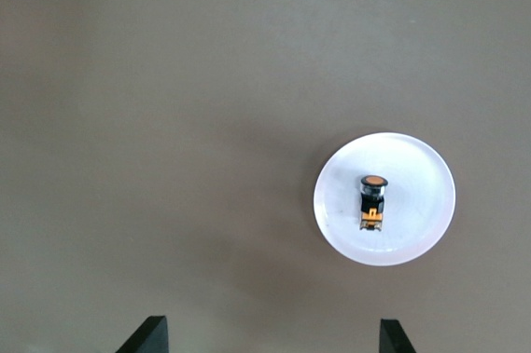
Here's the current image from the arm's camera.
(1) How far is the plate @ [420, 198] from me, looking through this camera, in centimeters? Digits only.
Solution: 48.7
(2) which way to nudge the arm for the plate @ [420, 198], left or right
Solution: right
